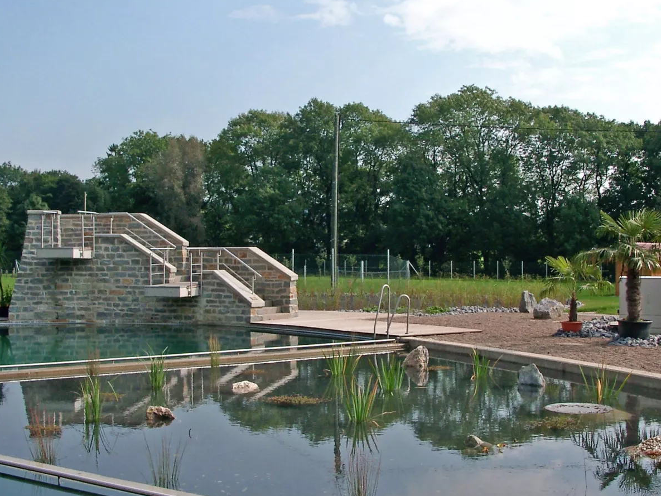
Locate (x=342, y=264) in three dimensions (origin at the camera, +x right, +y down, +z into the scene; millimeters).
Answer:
(497, 655, 31087)

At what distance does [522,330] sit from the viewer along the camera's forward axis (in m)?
14.7

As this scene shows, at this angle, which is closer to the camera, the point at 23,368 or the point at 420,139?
the point at 23,368

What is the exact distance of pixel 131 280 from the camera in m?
18.0

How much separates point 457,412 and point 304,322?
855 centimetres

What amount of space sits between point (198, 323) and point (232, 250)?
94.5 inches

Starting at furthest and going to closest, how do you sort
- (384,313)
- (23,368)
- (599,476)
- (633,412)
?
(384,313), (23,368), (633,412), (599,476)

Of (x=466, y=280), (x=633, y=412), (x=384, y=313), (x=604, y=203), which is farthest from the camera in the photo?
(x=604, y=203)

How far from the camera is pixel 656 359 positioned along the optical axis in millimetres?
10614

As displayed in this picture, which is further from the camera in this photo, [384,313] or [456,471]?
[384,313]

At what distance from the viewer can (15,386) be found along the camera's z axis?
32.0ft

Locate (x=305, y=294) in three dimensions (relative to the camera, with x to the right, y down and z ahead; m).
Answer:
(-0.71, 1.33, 22.08)

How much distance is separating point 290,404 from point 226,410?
773 millimetres

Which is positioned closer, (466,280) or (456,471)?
(456,471)

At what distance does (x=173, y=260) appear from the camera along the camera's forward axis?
756 inches

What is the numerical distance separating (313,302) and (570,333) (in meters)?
8.80

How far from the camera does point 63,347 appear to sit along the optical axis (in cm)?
1360

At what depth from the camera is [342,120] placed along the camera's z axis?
46546mm

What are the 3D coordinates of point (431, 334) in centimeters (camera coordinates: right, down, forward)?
(182, 156, 1382)

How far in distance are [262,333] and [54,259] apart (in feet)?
19.0

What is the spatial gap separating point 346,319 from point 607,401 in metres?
8.85

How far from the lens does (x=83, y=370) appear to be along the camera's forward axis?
34.8 feet

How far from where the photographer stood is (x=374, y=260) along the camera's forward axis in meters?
29.7
